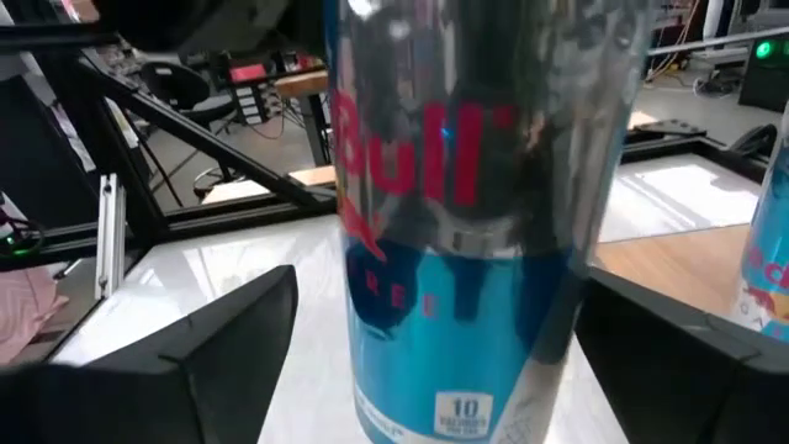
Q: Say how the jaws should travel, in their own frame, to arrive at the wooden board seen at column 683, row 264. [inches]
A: right by 7.4 in, down by 2.6 in and forward by 5.7 in
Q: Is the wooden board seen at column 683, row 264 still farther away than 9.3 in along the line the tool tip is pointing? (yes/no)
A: no
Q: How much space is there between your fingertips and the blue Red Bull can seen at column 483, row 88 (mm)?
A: approx. 64 mm
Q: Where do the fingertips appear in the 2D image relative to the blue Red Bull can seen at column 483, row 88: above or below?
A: below
